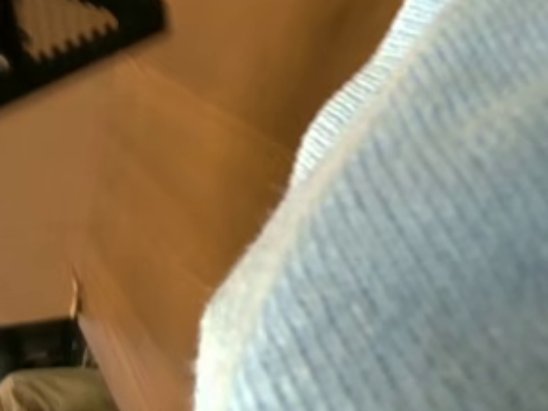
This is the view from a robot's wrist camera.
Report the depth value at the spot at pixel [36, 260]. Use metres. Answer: 0.932 meters
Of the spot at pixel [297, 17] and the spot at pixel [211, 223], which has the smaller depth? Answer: the spot at pixel [297, 17]
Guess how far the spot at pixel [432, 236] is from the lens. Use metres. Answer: 0.058 meters
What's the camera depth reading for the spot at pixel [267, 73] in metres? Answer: 0.518 meters
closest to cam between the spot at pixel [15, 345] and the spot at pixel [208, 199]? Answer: the spot at pixel [208, 199]
